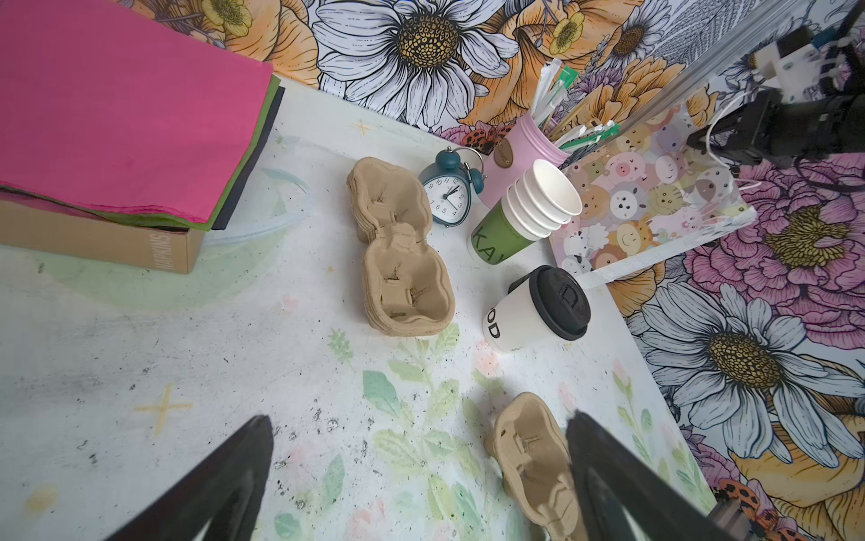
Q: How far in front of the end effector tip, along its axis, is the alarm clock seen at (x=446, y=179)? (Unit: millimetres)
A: 381 millimetres
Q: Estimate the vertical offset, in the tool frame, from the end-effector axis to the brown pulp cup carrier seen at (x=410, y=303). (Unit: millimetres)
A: Down 116 millimetres
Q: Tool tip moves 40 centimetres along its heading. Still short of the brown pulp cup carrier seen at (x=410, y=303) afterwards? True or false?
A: False
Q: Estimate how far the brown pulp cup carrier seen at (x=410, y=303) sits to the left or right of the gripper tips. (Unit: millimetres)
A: Left 10 millimetres
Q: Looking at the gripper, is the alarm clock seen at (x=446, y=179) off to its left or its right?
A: Right
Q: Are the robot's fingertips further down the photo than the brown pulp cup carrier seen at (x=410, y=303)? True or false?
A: True
